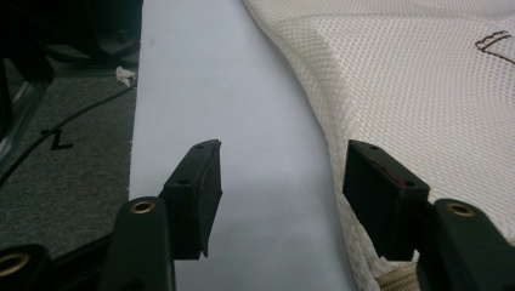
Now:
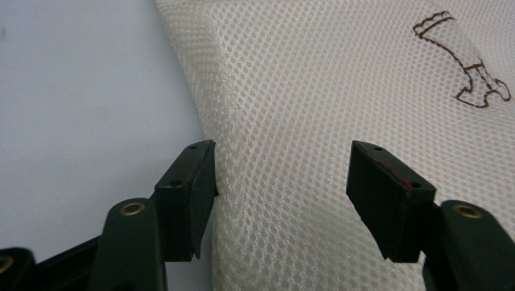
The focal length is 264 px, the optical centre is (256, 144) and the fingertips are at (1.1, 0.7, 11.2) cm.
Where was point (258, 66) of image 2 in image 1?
[358, 66]
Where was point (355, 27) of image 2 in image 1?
[426, 40]
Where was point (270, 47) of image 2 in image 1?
[363, 52]
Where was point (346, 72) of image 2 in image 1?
[422, 74]
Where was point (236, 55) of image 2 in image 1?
[342, 57]
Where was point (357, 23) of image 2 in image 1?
[428, 37]
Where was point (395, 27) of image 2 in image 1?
[459, 42]
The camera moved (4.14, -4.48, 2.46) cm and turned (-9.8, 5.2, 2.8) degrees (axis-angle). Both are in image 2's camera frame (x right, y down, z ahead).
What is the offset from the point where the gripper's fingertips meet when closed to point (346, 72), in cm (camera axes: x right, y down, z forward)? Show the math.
Match in image 1: (422, 74)
Lens distortion: small
With the camera's turn undone = (422, 74) rotated by (9.8, -5.2, -2.8) degrees = (395, 20)
Disparity in y = 20 − 72 = -52 px
Pixels from centre = 20 − 144 = -124 px
Depth = (focal length × move down − pixels from centre × move ahead) / disparity = (264 × (-4.48) − (-124) × 2.46) / (-52) = (-1182.72 − (-305.04)) / (-52) = -877.68 / (-52) = 16.9 cm
Right of the camera = (x − centre x) × depth / focal length = (346 − 256) × 16.9 / 264 = 5.8 cm
Down from the camera = (y − centre y) × depth / focal length = (72 − 144) × 16.9 / 264 = -4.6 cm
Offset = (right, down, depth) − fingertips = (5.8, -4.6, 16.9) − (1.1, 0.7, 11.2) = (4.7, -5.3, 5.7) cm
If I closed now, would that point be between the fingertips? no
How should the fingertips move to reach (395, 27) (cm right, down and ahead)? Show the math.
Match in image 1: (459, 42)
Lens distortion: small
With the camera's turn undone = (459, 42) rotated by (9.8, -5.2, -2.8) degrees = (432, -15)
Disparity in y = -15 − 27 = -42 px
Pixels from centre = -15 − 144 = -159 px
Depth = (focal length × move down − pixels from centre × move ahead) / disparity = (264 × (-4.48) − (-159) × 2.46) / (-42) = (-1182.72 − (-391.14)) / (-42) = -791.58 / (-42) = 18.8 cm
Right of the camera ≈ 10.0 cm
Down from the camera ≈ -8.5 cm
Offset = (right, down, depth) − fingertips = (10.0, -8.5, 18.8) − (1.1, 0.7, 11.2) = (8.9, -9.2, 7.6) cm
If I closed now, would that point be between the fingertips? no
